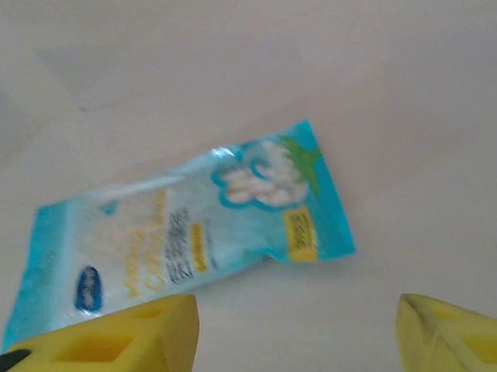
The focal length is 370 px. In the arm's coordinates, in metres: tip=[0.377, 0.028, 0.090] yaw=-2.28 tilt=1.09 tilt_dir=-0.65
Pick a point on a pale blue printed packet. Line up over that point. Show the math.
Pale blue printed packet: at (191, 238)
Spot straight below the gripper: (315, 365)
Offset right in the image ≈ -0.057 m
Offset up in the image ≈ 0.054 m
Image right, in the arm's axes = (cos(yaw), sin(yaw)) = (cos(-2.28), sin(-2.28)) = (-0.651, -0.759)
Image up, in the arm's axes = (-sin(yaw), cos(yaw)) = (0.759, -0.651)
Move = offset right × image right + offset up × image up = -0.057 × (-0.651, -0.759) + 0.054 × (0.759, -0.651) = (0.078, 0.008) m
Goal = tip + move = (0.377, 0.028) + (0.078, 0.008) = (0.455, 0.036) m
Length of the move = √(0.078² + 0.008²) = 0.078 m
Lined up before moving (within 0.02 m)? 0.078 ≥ 0.02, so no
